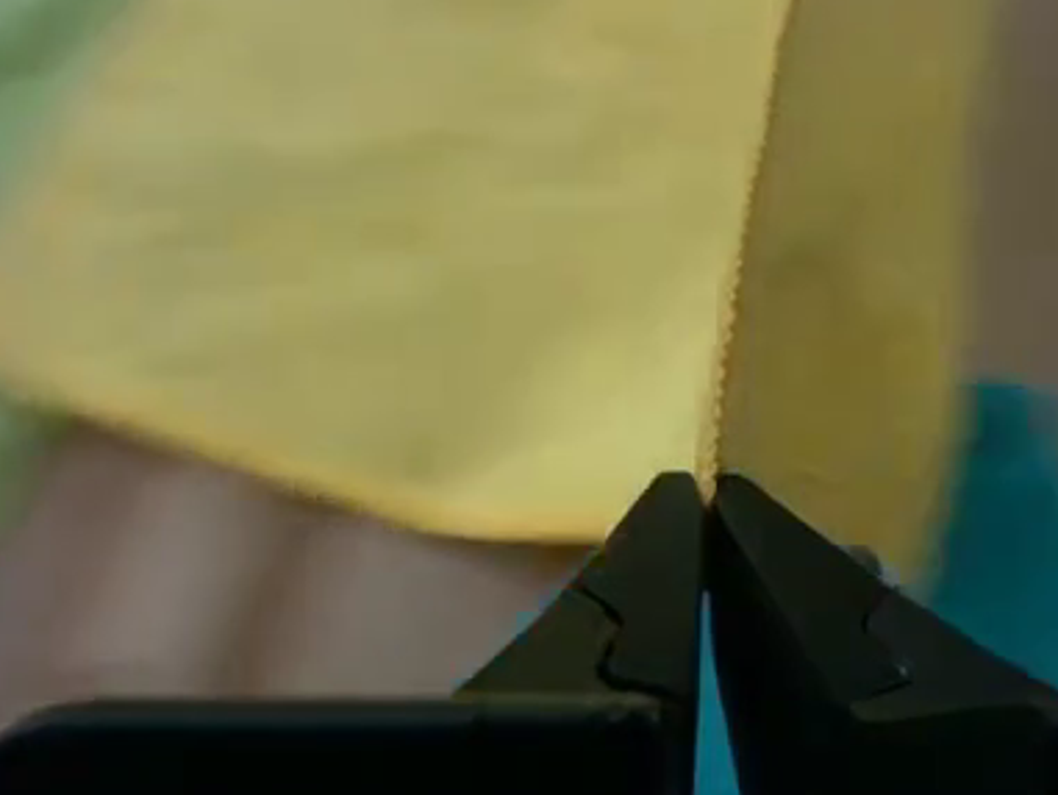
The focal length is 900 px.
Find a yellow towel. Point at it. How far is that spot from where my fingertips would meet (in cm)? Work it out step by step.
Where the fingertips would meet: pixel (717, 521), depth ≈ 11.0 cm
Yellow towel: pixel (476, 240), depth ≈ 22.2 cm
Ahead = object depth - fingertip depth = 22.2 - 11.0 = 11.2 cm
Right of the fingertips ≈ -4.9 cm
Down from the fingertips ≈ -4.9 cm
Total distance = sqrt(ahead^2 + right^2 + down^2) = sqrt(11.2^2 + (-4.9)^2 + (-4.9)^2) = 13.2 cm
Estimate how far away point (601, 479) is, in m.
0.200
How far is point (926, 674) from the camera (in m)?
0.060
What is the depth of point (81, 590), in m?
0.196
